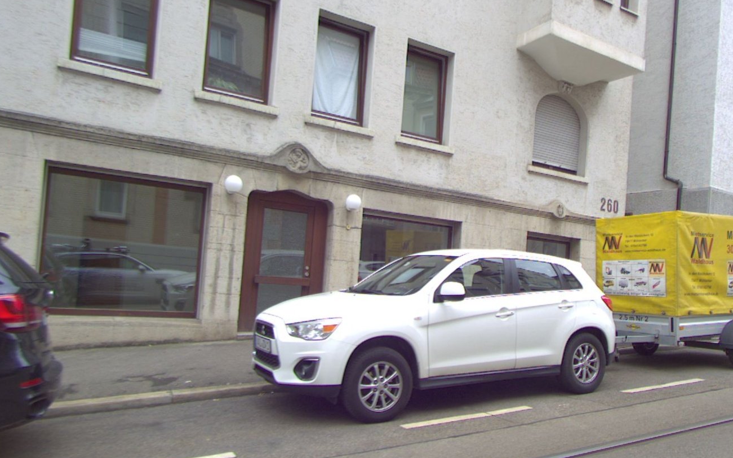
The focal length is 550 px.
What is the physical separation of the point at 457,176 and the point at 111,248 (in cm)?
758

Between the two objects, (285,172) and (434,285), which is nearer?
(434,285)

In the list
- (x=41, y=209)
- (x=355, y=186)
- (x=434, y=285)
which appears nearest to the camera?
(x=434, y=285)

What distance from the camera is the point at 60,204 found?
35.9 ft

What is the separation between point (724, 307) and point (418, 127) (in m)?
5.81

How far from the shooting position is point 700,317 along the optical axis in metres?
7.68

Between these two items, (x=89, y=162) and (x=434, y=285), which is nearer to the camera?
(x=434, y=285)

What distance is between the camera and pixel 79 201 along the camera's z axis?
11.6 meters

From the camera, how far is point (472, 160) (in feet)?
34.5

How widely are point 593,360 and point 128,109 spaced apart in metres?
6.78

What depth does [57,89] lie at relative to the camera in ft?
24.4

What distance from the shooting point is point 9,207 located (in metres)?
7.13

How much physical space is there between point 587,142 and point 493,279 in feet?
23.6

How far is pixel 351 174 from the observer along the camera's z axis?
9266 mm

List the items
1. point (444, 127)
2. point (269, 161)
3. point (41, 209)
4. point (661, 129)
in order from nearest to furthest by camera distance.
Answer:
point (41, 209)
point (269, 161)
point (444, 127)
point (661, 129)

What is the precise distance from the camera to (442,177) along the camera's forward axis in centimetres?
1018

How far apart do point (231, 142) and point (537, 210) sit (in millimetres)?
6261

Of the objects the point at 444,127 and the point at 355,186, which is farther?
the point at 444,127

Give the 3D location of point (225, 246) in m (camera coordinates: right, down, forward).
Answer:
(-2.07, 0.25, 8.29)

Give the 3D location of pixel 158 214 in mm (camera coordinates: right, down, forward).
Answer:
(-4474, -291, 12269)

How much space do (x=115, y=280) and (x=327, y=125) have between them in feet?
20.8

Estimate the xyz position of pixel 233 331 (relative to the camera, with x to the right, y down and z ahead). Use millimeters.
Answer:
(-1973, 1471, 8329)

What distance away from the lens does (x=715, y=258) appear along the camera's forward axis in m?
7.80
